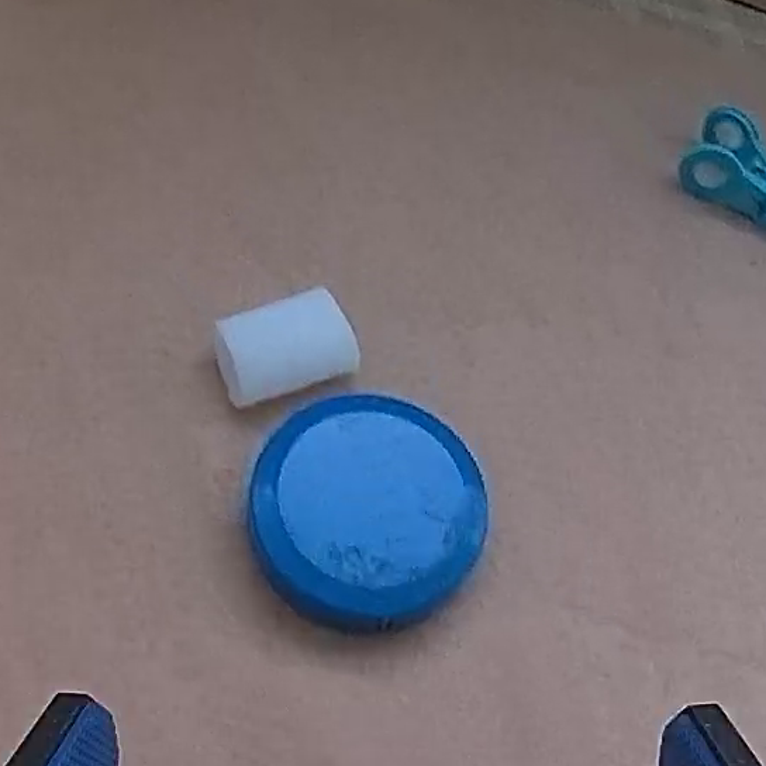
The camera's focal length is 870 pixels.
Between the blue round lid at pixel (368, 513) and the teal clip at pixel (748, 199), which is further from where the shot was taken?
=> The teal clip
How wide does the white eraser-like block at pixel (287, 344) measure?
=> 0.8 inches
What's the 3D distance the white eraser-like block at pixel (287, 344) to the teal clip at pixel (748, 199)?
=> 6.2 inches
